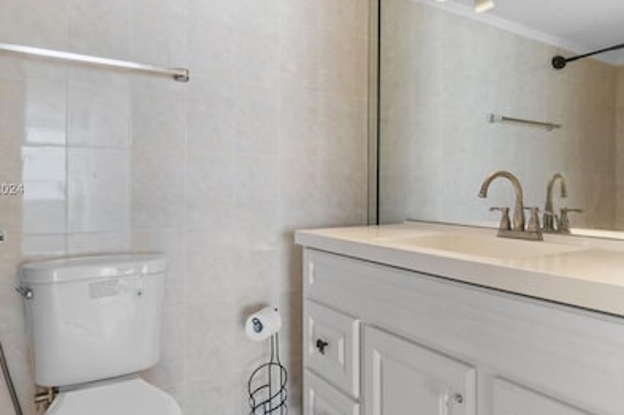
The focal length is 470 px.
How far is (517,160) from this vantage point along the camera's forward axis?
1658mm

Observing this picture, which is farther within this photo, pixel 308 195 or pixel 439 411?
pixel 308 195

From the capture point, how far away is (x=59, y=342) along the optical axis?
1.46m

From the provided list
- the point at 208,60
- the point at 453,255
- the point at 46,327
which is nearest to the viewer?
the point at 453,255

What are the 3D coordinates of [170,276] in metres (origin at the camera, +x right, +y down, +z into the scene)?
(-0.52, 0.25, 1.78)

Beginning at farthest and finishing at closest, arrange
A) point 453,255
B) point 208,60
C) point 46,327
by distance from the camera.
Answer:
point 208,60
point 46,327
point 453,255

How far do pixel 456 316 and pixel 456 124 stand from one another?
0.98 m

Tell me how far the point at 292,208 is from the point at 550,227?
3.31 ft

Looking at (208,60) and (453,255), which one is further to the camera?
(208,60)

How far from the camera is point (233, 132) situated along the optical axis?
1.88 meters

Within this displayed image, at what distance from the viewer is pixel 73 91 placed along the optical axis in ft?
5.22

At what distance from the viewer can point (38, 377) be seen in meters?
1.47

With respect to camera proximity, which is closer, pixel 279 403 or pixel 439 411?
pixel 439 411

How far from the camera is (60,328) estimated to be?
1.46m

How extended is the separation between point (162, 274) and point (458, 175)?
120 centimetres

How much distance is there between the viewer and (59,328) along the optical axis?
57.3 inches

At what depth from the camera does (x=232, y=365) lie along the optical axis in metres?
1.93

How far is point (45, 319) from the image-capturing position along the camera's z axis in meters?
1.45

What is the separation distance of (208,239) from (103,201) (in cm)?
40

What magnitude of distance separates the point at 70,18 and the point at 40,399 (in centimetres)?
125

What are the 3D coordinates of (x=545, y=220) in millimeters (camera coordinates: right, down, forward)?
(794, 44, 1571)

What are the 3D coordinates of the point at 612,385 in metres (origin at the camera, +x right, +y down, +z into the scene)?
(0.56, 0.33, 0.87)

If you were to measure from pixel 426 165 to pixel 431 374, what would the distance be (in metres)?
1.03
